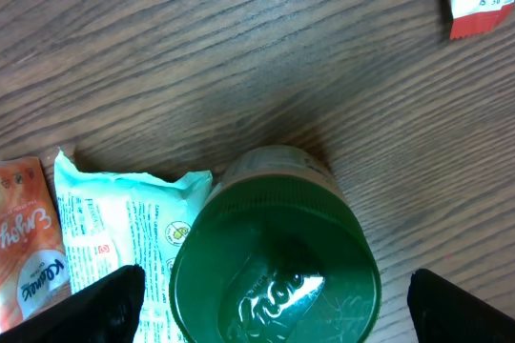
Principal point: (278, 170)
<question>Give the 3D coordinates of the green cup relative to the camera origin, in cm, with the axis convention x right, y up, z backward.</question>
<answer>(-0.1, -3.3, -9.0)</answer>
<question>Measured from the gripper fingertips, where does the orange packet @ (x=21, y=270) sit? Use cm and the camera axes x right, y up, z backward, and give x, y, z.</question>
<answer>(-12.7, -1.5, -5.6)</answer>
